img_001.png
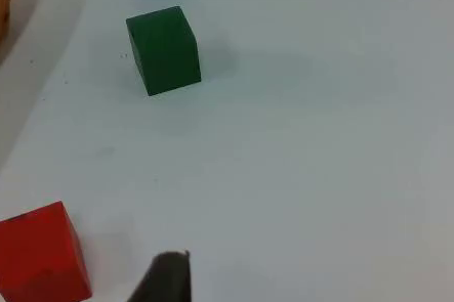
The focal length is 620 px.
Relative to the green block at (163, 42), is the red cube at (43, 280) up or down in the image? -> down
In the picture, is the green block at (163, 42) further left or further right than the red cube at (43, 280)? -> right
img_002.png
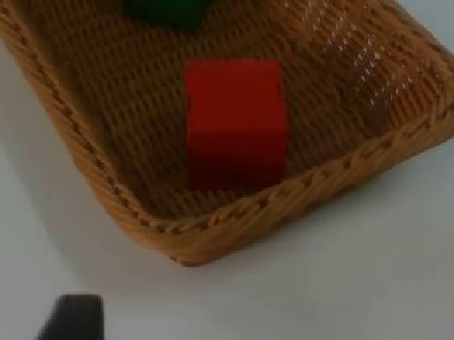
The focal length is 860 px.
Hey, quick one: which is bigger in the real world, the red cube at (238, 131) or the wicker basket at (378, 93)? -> wicker basket
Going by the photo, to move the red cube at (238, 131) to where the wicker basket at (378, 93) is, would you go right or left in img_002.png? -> right
